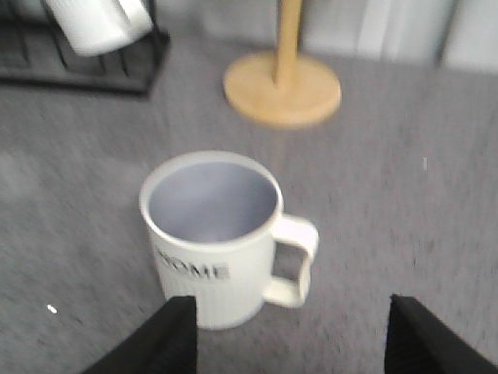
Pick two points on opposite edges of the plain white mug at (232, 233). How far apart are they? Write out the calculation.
Physical span: about 12.1 cm
Opposite edges: (209, 151), (255, 314)
Apparent span = sqrt((255 - 209)^2 + (314 - 151)^2) = 169 px
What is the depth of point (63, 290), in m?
0.354
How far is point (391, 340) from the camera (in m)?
0.112
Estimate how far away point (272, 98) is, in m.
0.530
